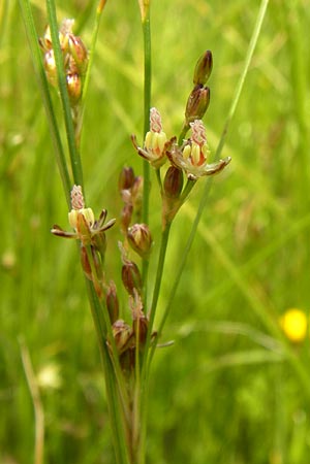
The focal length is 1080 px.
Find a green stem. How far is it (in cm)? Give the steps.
Pixel: (146, 129)
Edge pixels: (146, 308), (148, 9)
Size in the image = sqrt((148 - 146)^2 + (308 - 9)^2) = 299 px
Real size ≈ 3.1 cm
Distance from the camera = focal length * real size / size in the image = 1080 * 3.1 / 299 = 11.2 cm
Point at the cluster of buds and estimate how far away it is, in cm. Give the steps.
Pixel: (191, 145)
Edge pixels: (166, 201), (208, 51)
Size in the image = sqrt((208 - 166)^2 + (201 - 51)^2) = 156 px
Real size ≈ 1.6 cm
Distance from the camera = focal length * real size / size in the image = 1080 * 1.6 / 156 = 11.1 cm
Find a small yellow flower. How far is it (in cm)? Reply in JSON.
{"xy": [153, 141], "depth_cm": 10.9}
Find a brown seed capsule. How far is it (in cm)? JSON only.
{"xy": [113, 302], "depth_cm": 11.4}
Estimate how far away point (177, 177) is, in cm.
11.0
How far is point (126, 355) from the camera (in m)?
0.114
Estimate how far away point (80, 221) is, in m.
0.107
